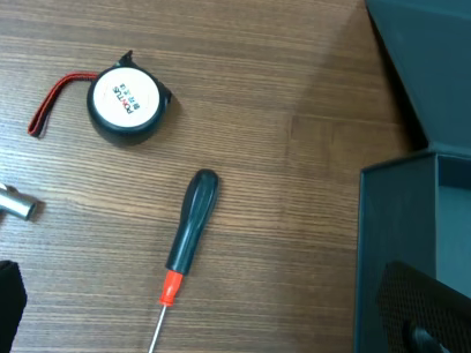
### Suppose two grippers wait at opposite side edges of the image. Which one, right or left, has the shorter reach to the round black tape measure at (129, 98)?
left

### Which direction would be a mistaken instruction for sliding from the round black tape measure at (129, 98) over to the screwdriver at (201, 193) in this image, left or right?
left

